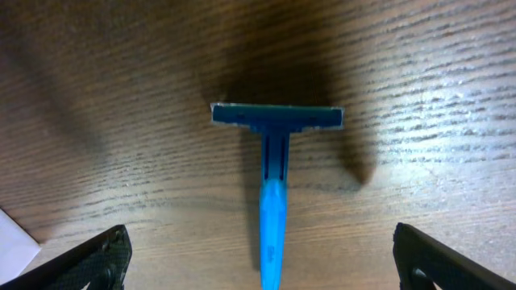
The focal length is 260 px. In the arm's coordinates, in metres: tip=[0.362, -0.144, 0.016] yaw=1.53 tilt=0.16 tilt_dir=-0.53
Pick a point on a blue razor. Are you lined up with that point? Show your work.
Blue razor: at (275, 121)
Where the gripper would land: (256, 221)
Error right in the image ≈ 0.005 m
Error up in the image ≈ 0.041 m
Image right, in the arm's axes = (cos(yaw), sin(yaw)) = (cos(1.53), sin(1.53)) = (0.041, 0.999)
Image up, in the arm's axes = (-sin(yaw), cos(yaw)) = (-0.999, 0.041)
Move = error right · image right + error up · image up = 0.005 · (0.041, 0.999) + 0.041 · (-0.999, 0.041) = (-0.041, 0.007) m
Goal = tip + move = (0.362, -0.144) + (-0.041, 0.007) = (0.321, -0.137) m
Distance to move = √((-0.041)² + 0.007²) = 0.042 m
Lined up (within 0.02 m)? 0.042 ≥ 0.02, so no
